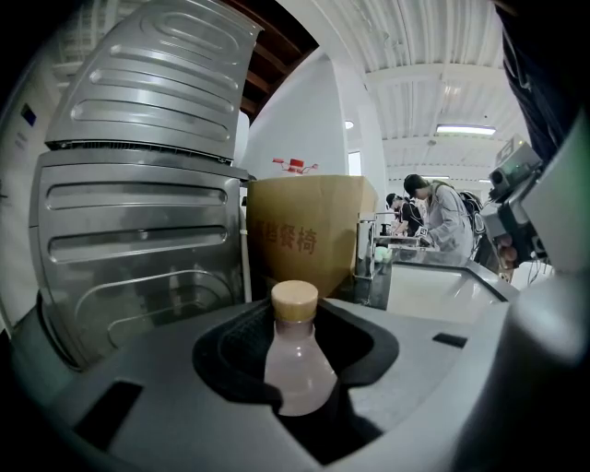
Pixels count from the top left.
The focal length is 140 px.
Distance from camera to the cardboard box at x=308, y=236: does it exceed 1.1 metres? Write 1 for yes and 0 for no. 0
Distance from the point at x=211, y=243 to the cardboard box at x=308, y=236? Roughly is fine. 0.30 metres
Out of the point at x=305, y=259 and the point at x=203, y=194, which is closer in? the point at x=203, y=194
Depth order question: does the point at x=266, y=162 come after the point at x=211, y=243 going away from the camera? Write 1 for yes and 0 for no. 1
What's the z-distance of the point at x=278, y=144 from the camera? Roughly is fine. 1.28 metres
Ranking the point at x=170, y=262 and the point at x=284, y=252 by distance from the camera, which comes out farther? the point at x=284, y=252
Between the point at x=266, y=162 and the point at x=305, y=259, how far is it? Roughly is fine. 1.31 metres
